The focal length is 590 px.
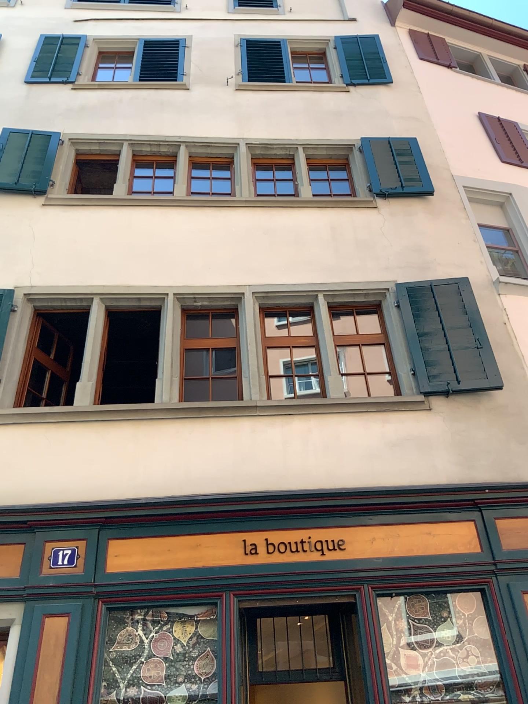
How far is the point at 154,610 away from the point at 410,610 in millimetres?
1924

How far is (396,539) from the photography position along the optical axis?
15.2ft

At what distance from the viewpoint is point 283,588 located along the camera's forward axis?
4.45 meters

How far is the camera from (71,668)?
410 centimetres

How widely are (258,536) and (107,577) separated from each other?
1.18 m

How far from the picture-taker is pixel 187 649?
4324 millimetres

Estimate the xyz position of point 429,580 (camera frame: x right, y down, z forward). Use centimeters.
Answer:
(125, 175, 449)

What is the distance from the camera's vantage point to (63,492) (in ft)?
15.6

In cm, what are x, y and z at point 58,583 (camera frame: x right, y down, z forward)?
(-155, 174, 439)

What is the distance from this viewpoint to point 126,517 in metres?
4.63

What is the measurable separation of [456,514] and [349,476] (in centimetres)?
89

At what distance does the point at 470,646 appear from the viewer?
4312 millimetres

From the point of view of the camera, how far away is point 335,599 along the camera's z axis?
4.41 meters

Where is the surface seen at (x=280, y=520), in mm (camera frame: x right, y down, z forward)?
(123, 1352, 4695)

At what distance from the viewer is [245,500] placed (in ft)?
15.5
